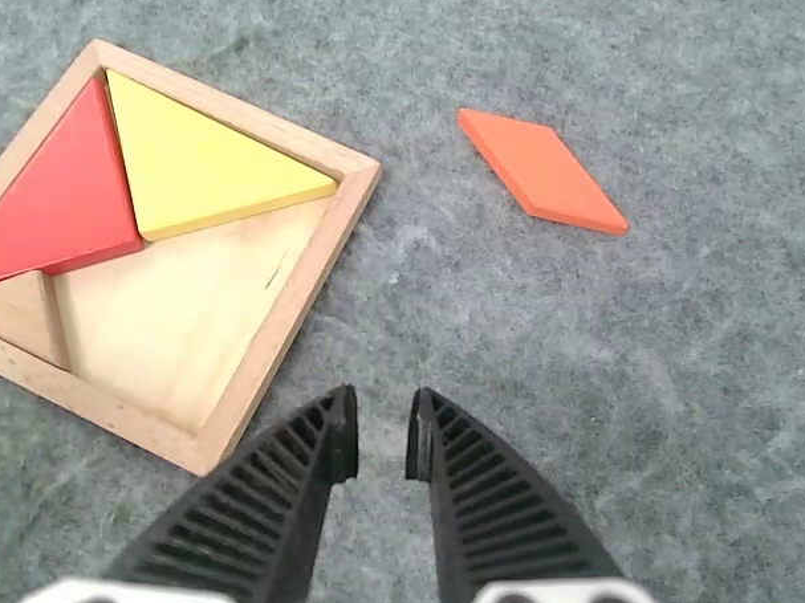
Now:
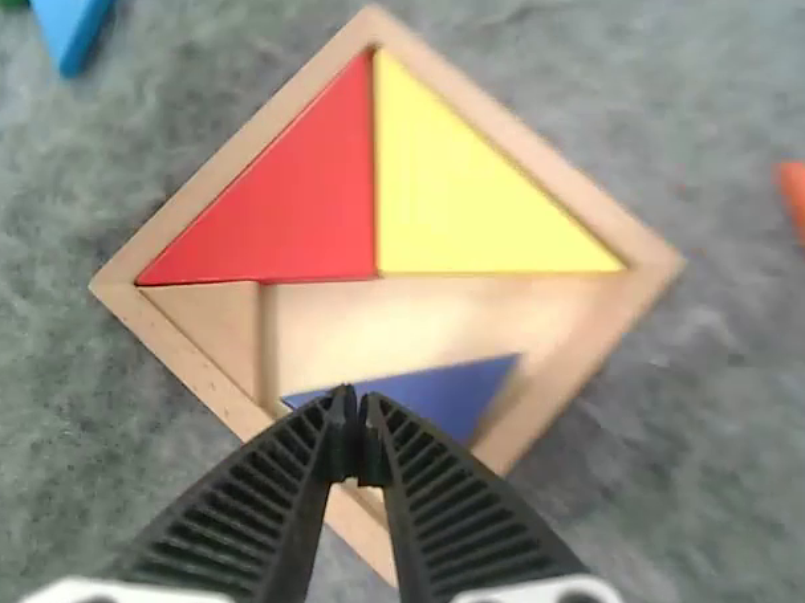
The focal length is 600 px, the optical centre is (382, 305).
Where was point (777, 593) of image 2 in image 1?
[528, 442]
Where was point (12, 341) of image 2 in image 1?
out of view
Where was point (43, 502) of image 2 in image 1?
out of view
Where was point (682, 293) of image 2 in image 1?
[404, 225]
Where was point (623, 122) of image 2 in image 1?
[336, 108]
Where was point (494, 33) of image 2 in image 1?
[222, 61]
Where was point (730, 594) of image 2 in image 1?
hidden
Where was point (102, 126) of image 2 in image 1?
out of view
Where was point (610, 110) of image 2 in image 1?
[324, 101]
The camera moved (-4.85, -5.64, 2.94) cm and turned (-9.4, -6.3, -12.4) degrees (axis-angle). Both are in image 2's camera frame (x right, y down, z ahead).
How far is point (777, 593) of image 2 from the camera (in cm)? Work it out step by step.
Same point in image 1: (528, 442)
Lens distortion: small
Without the rotation = (528, 442) rotated by (9.4, 6.3, 12.4) degrees = (572, 380)
Parallax in y = 380 - 593 = -213 px
Pixels from centre = 380 - 305 = 75 px
Depth = (focal length * move down - pixels from centre * move ahead) / parallax = (600 * (-5.64) - 75 * 2.94) / (-213) = (-3384 - 220.5) / (-213) = -3604.5 / (-213) = 16.9 cm
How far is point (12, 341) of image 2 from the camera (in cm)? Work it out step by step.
Same point in image 1: out of view, so can't triangulate
Depth: about 18.4 cm
